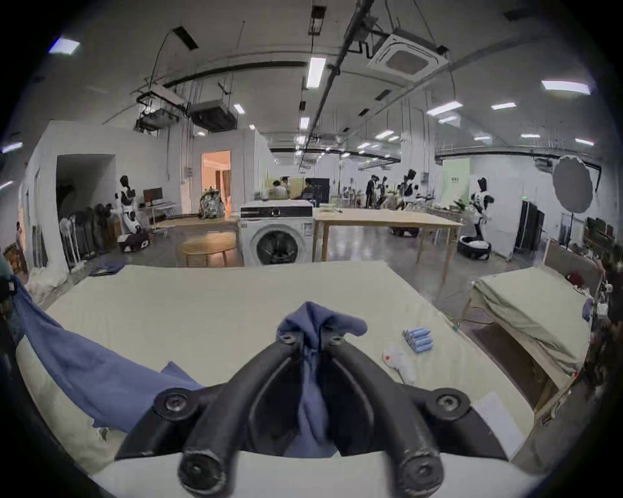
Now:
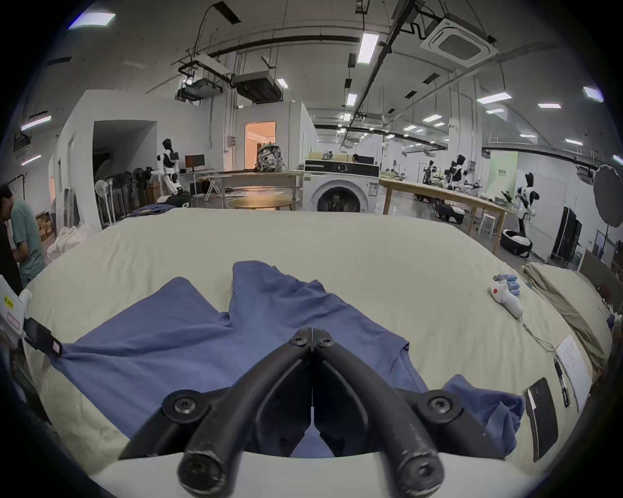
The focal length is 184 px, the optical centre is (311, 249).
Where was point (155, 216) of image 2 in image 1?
[111, 277]
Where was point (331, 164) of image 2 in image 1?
[265, 210]
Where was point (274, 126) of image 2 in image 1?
[229, 155]
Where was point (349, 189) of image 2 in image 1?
[285, 231]
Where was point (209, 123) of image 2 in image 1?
[166, 154]
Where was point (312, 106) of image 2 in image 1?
[269, 129]
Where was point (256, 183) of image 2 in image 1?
[202, 229]
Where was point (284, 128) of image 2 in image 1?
[239, 156]
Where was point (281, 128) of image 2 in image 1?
[236, 156]
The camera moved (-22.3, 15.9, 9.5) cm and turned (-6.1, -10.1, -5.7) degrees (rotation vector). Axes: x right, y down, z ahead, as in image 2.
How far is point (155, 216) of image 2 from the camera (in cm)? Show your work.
Match in image 1: (111, 277)
Lens distortion: too large to triangulate
Estimated depth ≈ 78.0 cm
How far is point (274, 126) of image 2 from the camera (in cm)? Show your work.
Match in image 1: (229, 155)
Lens distortion: too large to triangulate
Estimated depth ≈ 551.5 cm
